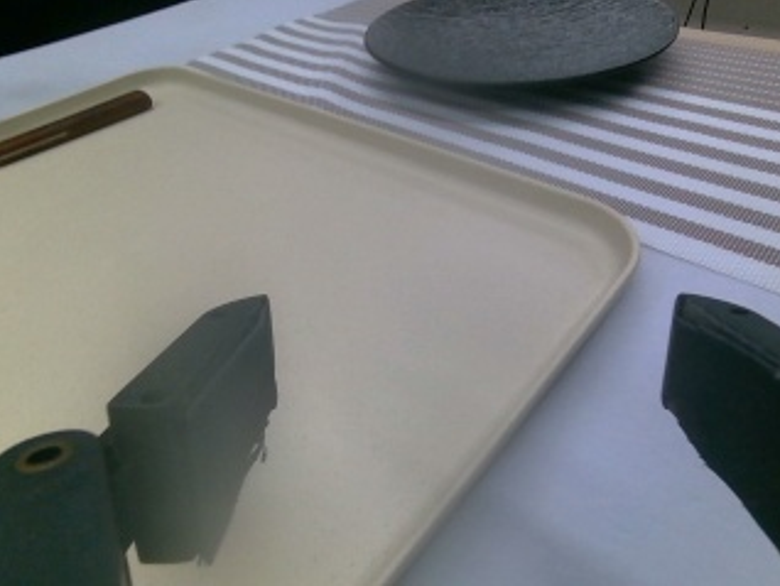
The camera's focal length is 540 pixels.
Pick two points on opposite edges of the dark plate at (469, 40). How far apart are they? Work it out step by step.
True span ≈ 19.3 cm
Opposite edges: (366, 41), (670, 41)
Span in pixels = 670 − 366 = 304 px
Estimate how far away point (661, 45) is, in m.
0.31
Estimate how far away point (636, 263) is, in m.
0.19
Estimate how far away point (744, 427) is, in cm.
7.6
